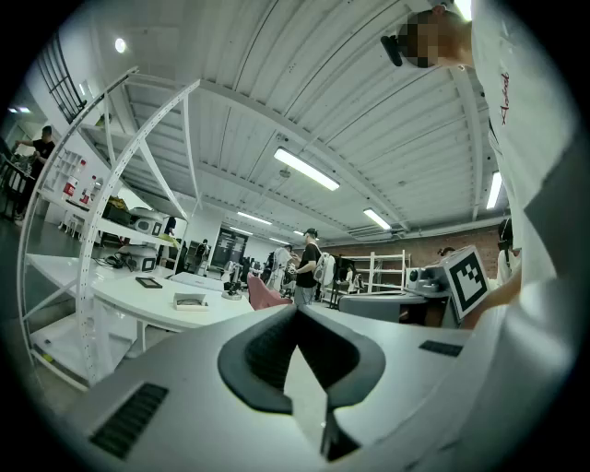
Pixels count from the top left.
Question: Say the depth of the spot at <194, 222>. (in cm)
Answer: around 445 cm

Question: Guess how far the spot at <385, 123> is from the lens. (in cm)
Answer: around 129 cm

Question: how far is it the spot at <194, 159> to the spot at <240, 218>
(in cm)
Answer: around 257 cm

Question: Is the spot at <396, 190> farther from the camera than the spot at <240, 218>?
Answer: nope

Question: For this image, determine the depth of the spot at <194, 159>. (in cm)
Answer: around 241 cm

